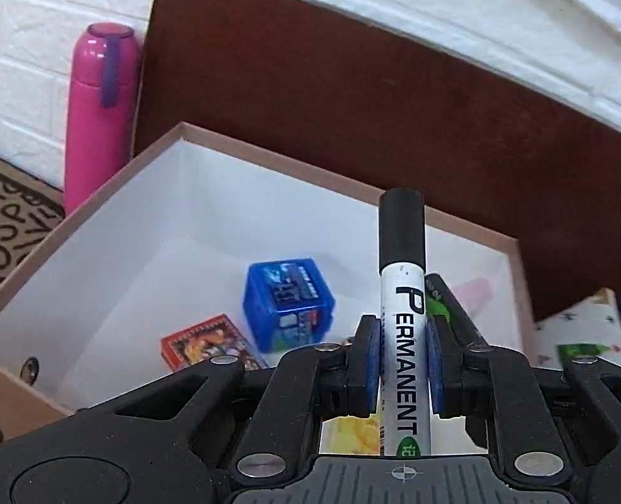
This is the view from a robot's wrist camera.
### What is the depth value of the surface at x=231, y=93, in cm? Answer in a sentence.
From the viewpoint of this photo, the surface at x=231, y=93 is 37.3 centimeters away.

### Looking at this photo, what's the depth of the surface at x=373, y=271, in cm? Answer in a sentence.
From where the picture was taken, the surface at x=373, y=271 is about 41.7 centimeters away.

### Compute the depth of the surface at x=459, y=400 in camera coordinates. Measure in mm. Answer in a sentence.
The surface at x=459, y=400 is at a depth of 97 millimeters.

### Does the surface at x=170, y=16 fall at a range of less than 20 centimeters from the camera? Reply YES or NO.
NO

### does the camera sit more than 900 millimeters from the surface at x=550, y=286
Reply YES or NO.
NO

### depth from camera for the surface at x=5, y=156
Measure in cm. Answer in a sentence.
The surface at x=5, y=156 has a depth from the camera of 49.2 centimeters.

